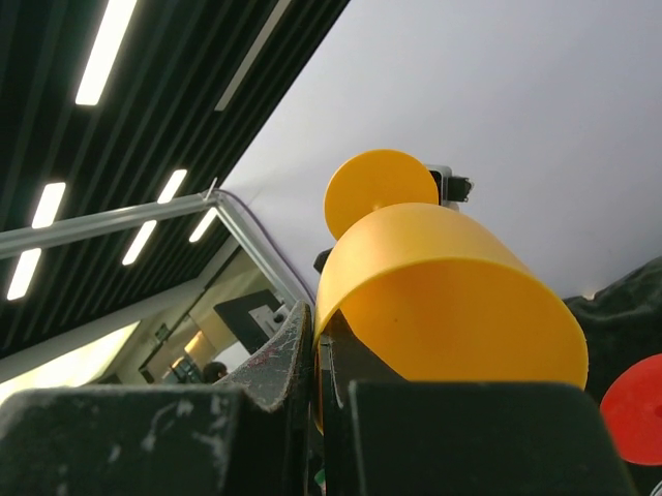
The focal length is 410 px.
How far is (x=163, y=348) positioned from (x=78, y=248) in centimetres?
228.2

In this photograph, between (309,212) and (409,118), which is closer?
(409,118)

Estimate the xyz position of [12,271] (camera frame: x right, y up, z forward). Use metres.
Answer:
(-1.984, -0.125, 2.500)

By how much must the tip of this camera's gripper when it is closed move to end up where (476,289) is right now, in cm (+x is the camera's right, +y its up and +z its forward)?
(5.9, 0.5, 0.6)

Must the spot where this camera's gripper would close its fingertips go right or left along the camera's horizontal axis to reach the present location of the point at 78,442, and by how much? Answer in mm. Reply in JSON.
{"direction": "left", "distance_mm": 16}

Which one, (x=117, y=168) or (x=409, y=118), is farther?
(x=117, y=168)

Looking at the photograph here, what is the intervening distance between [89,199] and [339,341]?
9.099ft

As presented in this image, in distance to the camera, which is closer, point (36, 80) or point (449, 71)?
point (449, 71)

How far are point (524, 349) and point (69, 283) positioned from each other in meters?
3.570

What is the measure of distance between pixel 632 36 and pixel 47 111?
211.2 cm

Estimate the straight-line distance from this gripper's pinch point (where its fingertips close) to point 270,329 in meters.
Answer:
0.856

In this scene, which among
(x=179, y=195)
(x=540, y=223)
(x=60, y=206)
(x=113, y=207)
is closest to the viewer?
(x=540, y=223)

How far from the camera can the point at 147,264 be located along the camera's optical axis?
369.0 centimetres

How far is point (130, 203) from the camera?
9.126 ft

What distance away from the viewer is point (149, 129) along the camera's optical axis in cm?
236.4

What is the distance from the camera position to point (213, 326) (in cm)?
458.0

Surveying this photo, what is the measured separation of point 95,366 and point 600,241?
496.0 cm

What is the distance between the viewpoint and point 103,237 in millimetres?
2926

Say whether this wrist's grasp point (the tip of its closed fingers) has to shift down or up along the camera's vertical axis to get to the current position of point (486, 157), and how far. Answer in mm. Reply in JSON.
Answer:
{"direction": "up", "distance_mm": 183}

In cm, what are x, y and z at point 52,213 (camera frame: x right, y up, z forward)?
(-157.1, 21.4, 226.0)

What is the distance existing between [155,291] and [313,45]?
296.5 centimetres

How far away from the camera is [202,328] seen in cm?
470.4

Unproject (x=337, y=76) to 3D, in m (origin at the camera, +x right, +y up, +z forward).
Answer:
(0.014, 0.345, 0.799)

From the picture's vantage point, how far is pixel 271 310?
41.06 inches

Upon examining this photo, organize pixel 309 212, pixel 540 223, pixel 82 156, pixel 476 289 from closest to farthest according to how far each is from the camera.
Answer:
1. pixel 476 289
2. pixel 540 223
3. pixel 309 212
4. pixel 82 156

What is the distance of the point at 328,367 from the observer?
0.280 ft

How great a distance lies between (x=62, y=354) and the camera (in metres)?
3.482
